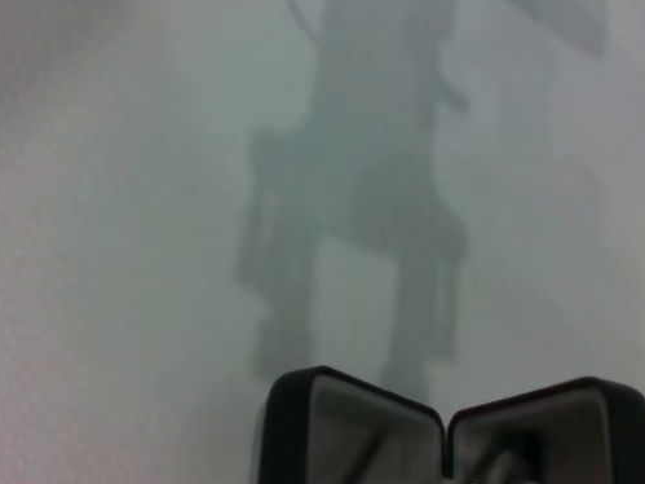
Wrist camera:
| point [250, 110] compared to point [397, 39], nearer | point [250, 110] |
